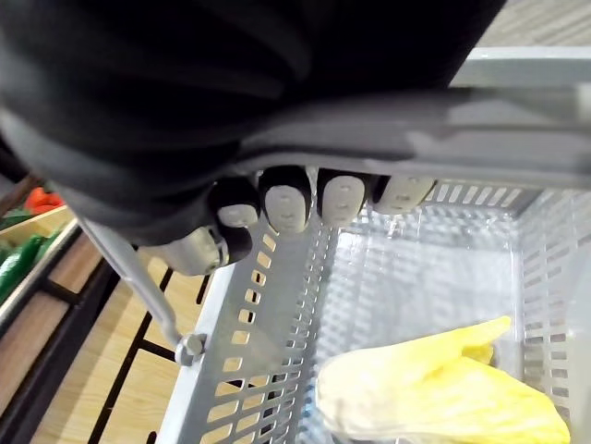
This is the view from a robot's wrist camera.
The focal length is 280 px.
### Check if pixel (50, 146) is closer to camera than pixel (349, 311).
yes

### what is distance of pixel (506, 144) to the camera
The depth is 1.9 in.

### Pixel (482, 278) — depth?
It's 11.5 in away.

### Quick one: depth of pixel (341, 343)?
11.4 in from the camera.

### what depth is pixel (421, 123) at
Its depth is about 2.0 in.

